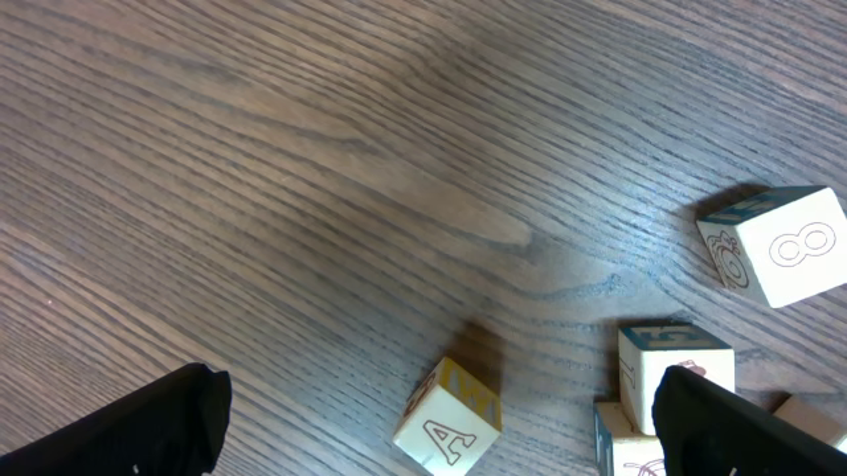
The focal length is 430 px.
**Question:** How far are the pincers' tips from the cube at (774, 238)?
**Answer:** 4.9 in

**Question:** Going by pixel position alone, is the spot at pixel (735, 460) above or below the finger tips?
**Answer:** below

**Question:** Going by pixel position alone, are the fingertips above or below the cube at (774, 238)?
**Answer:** below

